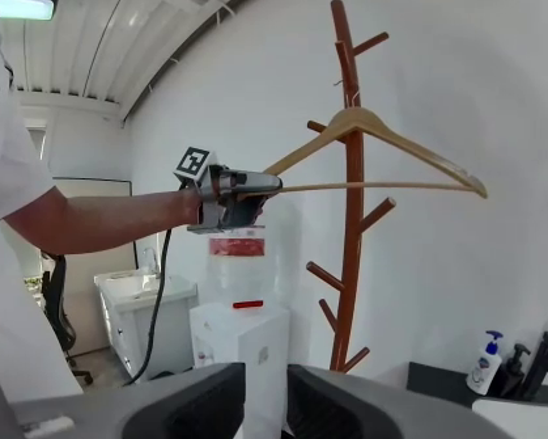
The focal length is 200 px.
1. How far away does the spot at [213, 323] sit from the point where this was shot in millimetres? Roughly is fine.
approx. 572 mm
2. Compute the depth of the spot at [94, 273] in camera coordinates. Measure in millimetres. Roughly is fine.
approx. 1645 mm
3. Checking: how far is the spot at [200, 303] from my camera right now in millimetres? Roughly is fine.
approx. 1129 mm
